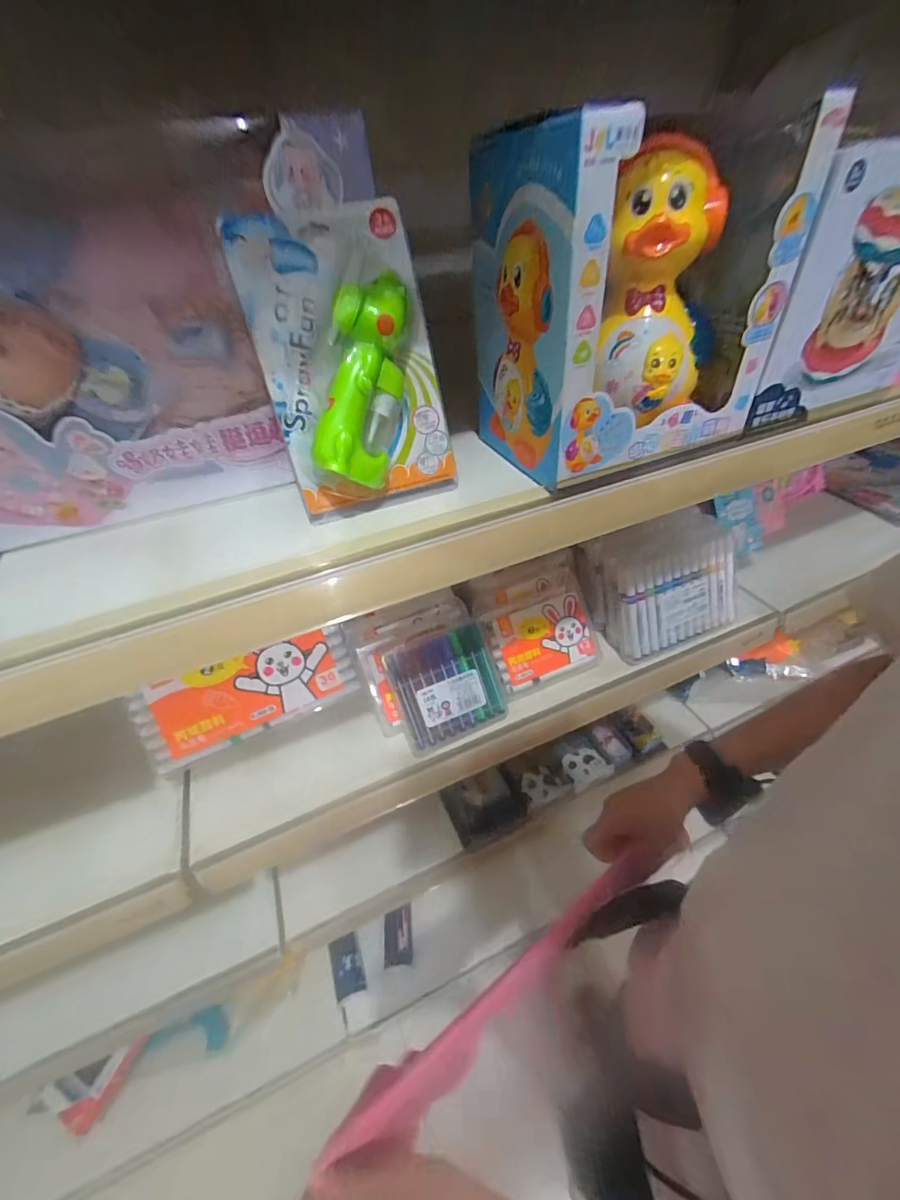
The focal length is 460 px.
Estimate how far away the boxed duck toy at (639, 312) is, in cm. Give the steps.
Opposite edges: (639, 100), (639, 463)
Actual size ≈ 29.7 cm
Size in the image = 463 − 100 = 363 px
Depth = focal length × actual size / size in the image = 460 × 29.7 / 363 = 37.6 cm
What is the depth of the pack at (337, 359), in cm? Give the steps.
Opposite edges: (306, 214), (372, 504)
Actual size ≈ 22.2 cm
Size in the image = √((372 − 306)² + (504 − 214)²) = 297 px
Depth = focal length × actual size / size in the image = 460 × 22.2 / 297 = 34.4 cm
